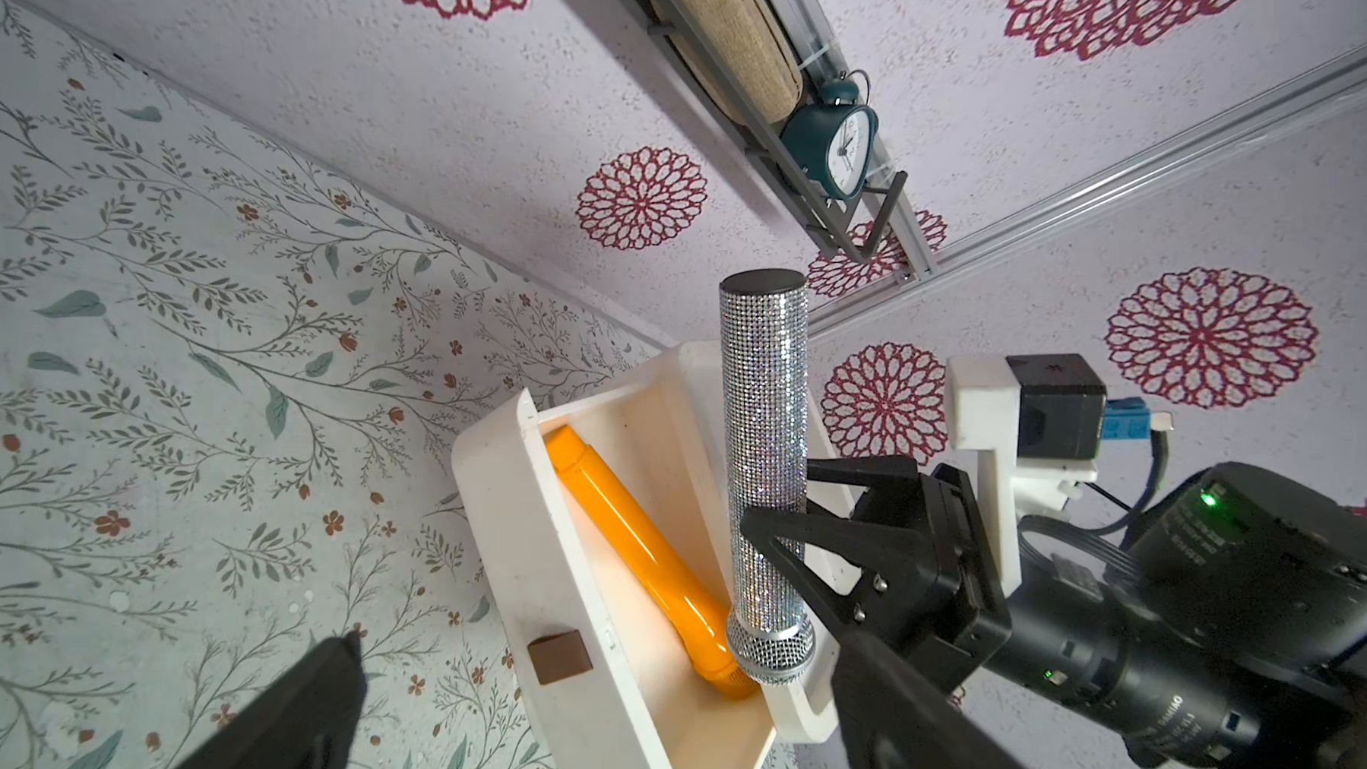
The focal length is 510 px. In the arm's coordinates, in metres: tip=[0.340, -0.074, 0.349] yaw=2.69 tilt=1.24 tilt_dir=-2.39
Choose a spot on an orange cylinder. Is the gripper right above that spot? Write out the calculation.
Orange cylinder: pixel (684, 599)
Where the gripper would land: (171, 724)
Error right in the image: about 0.245 m
Error up in the image: about 0.073 m
Image right, in the arm's axes = (cos(yaw), sin(yaw)) = (cos(2.69), sin(2.69)) = (-0.900, 0.436)
Image up, in the arm's axes = (-sin(yaw), cos(yaw)) = (-0.436, -0.900)
Move = error right * image right + error up * image up = 0.245 * (-0.900, 0.436) + 0.073 * (-0.436, -0.900) = (-0.252, 0.041) m
Target = tip + move = (0.340, -0.074) + (-0.252, 0.041) = (0.088, -0.033) m
Distance to move = sqrt((-0.252)^2 + 0.041^2) = 0.255 m
Lined up (within 0.02 m)? 0.255 >= 0.02, so no
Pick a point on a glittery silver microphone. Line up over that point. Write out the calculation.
Glittery silver microphone: pixel (761, 298)
Where the gripper would land: (171, 724)
Error right in the image: about 0.091 m
Error up in the image: about 0.143 m
Image right, in the arm's axes = (cos(yaw), sin(yaw)) = (cos(2.69), sin(2.69)) = (-0.900, 0.436)
Image up, in the arm's axes = (-sin(yaw), cos(yaw)) = (-0.436, -0.900)
Move = error right * image right + error up * image up = 0.091 * (-0.900, 0.436) + 0.143 * (-0.436, -0.900) = (-0.144, -0.089) m
Target = tip + move = (0.340, -0.074) + (-0.144, -0.089) = (0.196, -0.163) m
Distance to move = sqrt((-0.144)^2 + (-0.089)^2) = 0.169 m
Lined up to begin with (within 0.02 m)? 0.169 >= 0.02, so no
